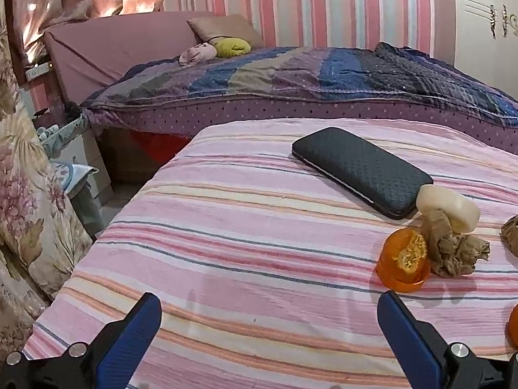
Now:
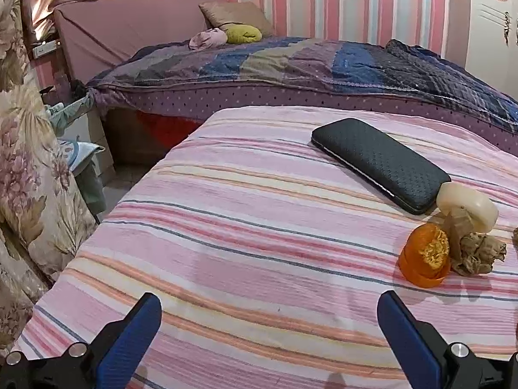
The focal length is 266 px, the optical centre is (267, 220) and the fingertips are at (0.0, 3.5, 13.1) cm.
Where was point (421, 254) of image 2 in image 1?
[394, 260]
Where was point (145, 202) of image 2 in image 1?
[133, 222]
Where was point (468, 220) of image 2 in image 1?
[445, 222]
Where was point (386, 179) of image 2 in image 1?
[365, 186]
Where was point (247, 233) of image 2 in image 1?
[227, 248]
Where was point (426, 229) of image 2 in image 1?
[401, 234]
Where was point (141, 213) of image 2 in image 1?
[129, 233]
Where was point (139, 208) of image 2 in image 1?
[128, 228]
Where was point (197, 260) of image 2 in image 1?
[180, 275]
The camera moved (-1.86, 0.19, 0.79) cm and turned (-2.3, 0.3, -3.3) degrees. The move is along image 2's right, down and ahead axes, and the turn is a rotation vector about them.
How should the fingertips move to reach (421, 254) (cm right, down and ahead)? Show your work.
Match in image 1: (394, 260)
Lens distortion: too large to triangulate
Estimated depth ≈ 14.7 cm
Right of the camera ≈ 9.7 cm
Down from the camera ≈ 2.1 cm
From the fingertips = (right, down, depth) − fingertips = (9.7, 2.1, 14.7) − (0.0, 3.5, 13.1) = (9.7, -1.4, 1.6) cm
Would the fingertips close on that exact spot? no
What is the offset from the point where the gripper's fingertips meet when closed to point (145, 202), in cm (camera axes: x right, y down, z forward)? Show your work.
Match in image 1: (133, 222)
Lens distortion: too large to triangulate
Estimated depth ≈ 22.4 cm
Right of the camera ≈ -11.2 cm
Down from the camera ≈ -1.7 cm
From the fingertips = (right, down, depth) − fingertips = (-11.2, -1.7, 22.4) − (0.0, 3.5, 13.1) = (-11.2, -5.2, 9.3) cm
Would the fingertips close on that exact spot? no
